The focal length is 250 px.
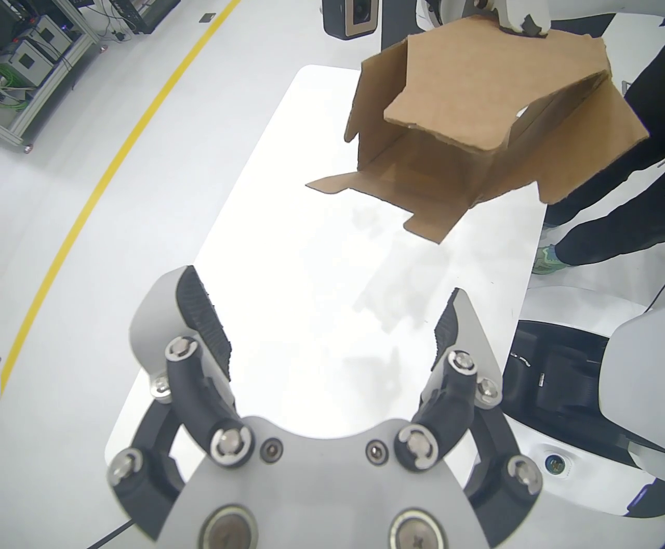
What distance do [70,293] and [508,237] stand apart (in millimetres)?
2058

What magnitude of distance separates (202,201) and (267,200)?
1.05m

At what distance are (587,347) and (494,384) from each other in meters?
0.95

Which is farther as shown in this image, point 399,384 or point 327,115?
point 327,115

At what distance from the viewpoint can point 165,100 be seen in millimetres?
1612

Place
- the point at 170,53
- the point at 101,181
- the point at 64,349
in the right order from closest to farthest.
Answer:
1. the point at 64,349
2. the point at 101,181
3. the point at 170,53

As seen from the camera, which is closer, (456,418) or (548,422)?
(456,418)

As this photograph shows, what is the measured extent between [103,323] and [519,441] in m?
1.86

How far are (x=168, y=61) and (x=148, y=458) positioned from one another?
2.59m

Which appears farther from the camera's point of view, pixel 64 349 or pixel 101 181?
pixel 101 181

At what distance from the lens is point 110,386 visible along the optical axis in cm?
121.3

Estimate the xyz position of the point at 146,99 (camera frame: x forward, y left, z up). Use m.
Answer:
(1.647, 1.252, 1.253)

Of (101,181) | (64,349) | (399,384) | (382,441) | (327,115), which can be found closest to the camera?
(382,441)

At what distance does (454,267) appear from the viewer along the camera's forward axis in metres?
0.42

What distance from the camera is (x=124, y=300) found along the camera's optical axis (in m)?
1.31

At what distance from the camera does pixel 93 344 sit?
1277mm

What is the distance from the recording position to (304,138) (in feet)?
1.78

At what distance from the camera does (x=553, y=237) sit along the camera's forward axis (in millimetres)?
1046

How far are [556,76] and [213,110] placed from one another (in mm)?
1900

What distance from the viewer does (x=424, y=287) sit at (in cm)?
42.6

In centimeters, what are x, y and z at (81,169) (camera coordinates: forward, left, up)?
(159.1, 167.5, 74.5)

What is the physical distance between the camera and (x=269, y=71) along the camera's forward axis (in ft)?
5.03

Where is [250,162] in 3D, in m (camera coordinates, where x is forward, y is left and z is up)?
(0.548, 0.165, 0.256)
